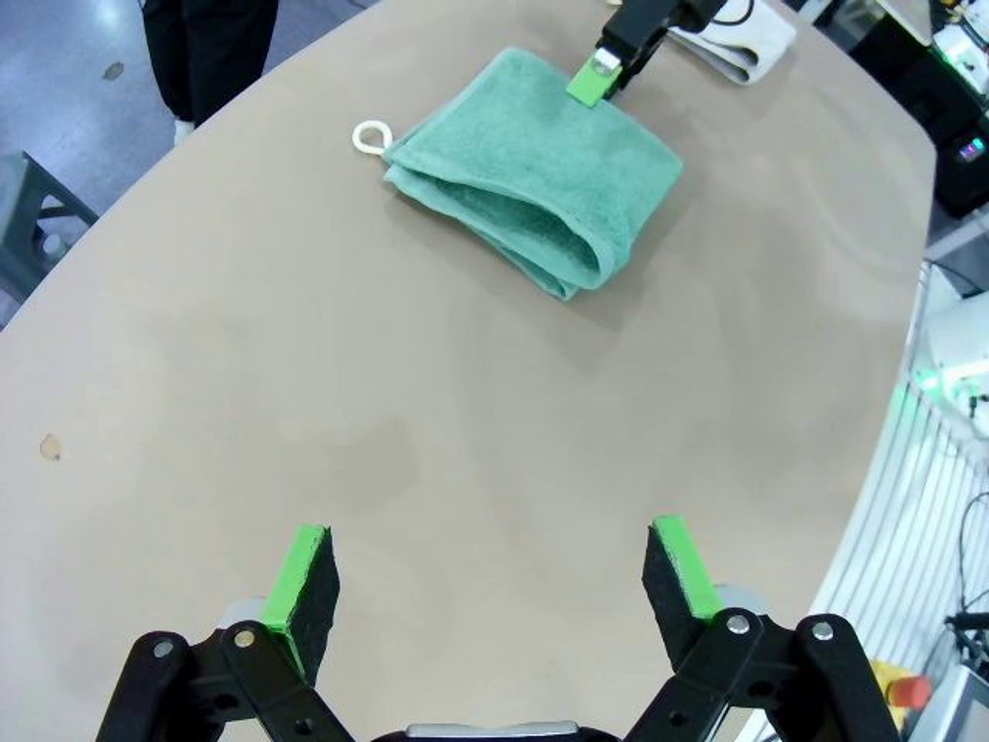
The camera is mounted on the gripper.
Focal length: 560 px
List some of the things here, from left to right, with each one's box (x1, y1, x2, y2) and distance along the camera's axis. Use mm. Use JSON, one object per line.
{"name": "green towel", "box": [383, 48, 681, 298], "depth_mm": 399}
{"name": "white cloth", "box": [669, 0, 796, 85], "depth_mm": 468}

